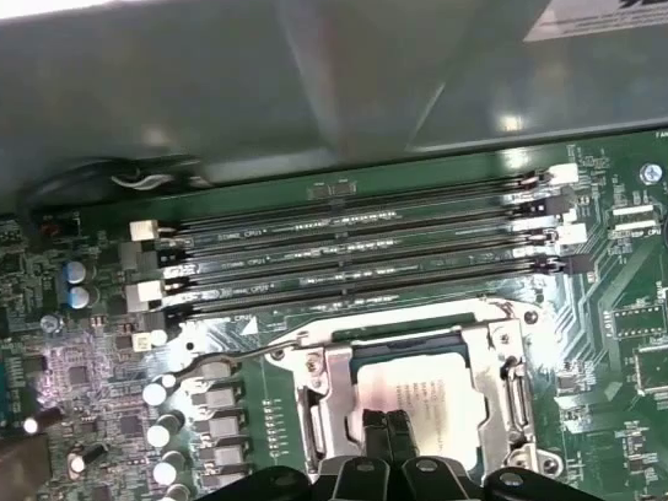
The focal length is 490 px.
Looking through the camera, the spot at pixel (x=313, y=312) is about 17.9 cm away.
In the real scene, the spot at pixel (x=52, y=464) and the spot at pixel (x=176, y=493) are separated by 4.8 cm, point to point.
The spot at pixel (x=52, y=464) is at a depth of 18.5 cm.
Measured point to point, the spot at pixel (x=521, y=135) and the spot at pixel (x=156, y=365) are 15.4 cm apart.
